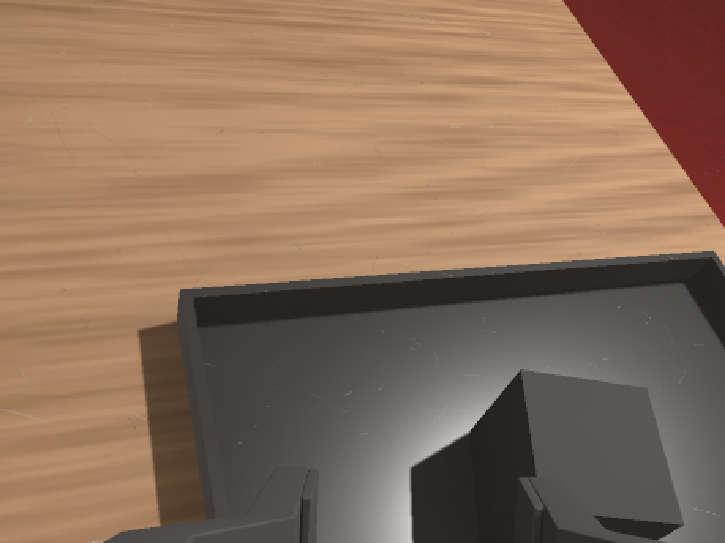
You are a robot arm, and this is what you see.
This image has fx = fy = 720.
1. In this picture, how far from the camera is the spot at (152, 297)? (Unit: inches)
Approximately 10.0 in.
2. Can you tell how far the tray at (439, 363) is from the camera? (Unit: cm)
Approximately 26.4 cm.
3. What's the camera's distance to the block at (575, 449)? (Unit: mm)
Approximately 205 mm.
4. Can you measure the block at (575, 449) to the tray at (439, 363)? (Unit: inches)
Approximately 2.7 in.
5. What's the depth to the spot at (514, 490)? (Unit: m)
Approximately 0.208 m.
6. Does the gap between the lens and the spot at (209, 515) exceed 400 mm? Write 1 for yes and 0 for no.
0
